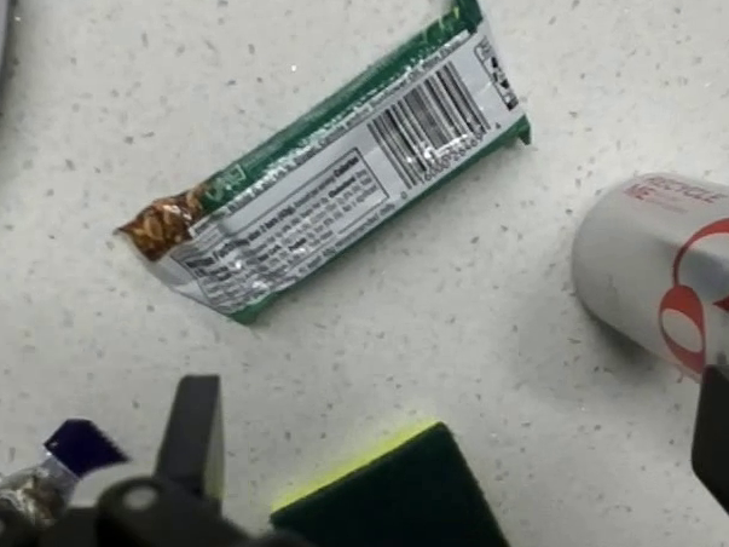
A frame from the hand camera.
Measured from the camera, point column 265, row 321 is thirty centimetres away.
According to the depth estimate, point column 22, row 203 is twenty-seven centimetres from the camera.
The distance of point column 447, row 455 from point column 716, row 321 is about twelve centimetres.
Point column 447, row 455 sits thirty-two centimetres from the camera.
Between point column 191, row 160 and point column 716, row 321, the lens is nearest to point column 716, row 321.
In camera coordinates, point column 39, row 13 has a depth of twenty-six centimetres.
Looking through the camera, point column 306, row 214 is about twenty-eight centimetres away.
